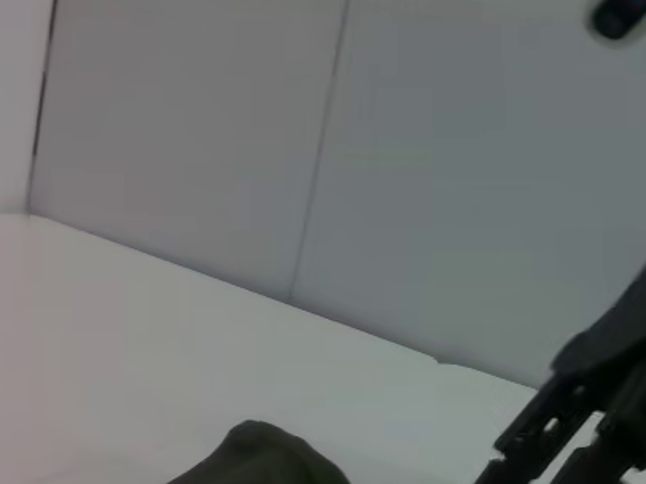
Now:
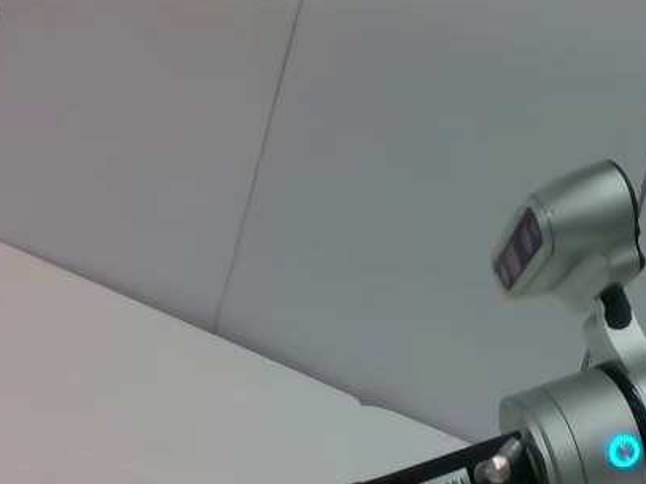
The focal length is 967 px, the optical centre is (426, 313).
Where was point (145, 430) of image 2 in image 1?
[241, 401]
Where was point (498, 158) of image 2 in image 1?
[558, 112]
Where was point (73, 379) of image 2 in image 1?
[169, 357]
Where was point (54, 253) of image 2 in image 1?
[134, 237]
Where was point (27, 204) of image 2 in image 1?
[104, 192]
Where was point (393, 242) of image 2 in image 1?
[459, 203]
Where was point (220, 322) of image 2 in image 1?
[296, 293]
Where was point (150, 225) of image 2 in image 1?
[222, 203]
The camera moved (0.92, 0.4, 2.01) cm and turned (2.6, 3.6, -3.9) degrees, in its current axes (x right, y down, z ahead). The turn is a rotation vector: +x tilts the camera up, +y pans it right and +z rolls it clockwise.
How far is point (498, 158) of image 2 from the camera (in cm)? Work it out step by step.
In image 1: (558, 112)
Lens distortion: small
Without the rotation = (558, 112) rotated by (-2.6, -3.6, 3.9) degrees = (507, 166)
Disparity in x = 507 - 498 = 9 px, too small to triangulate
Depth: about 85.3 cm
